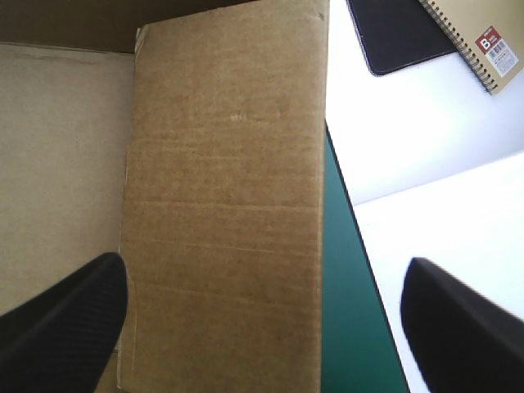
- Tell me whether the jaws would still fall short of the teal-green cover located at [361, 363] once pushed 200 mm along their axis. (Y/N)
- N
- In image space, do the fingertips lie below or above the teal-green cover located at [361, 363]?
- Above
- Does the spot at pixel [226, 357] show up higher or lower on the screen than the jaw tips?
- Lower
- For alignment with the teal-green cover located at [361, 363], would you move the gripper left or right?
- Right
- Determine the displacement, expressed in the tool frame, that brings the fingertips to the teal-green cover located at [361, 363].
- 62 mm right, 128 mm down and 96 mm forward
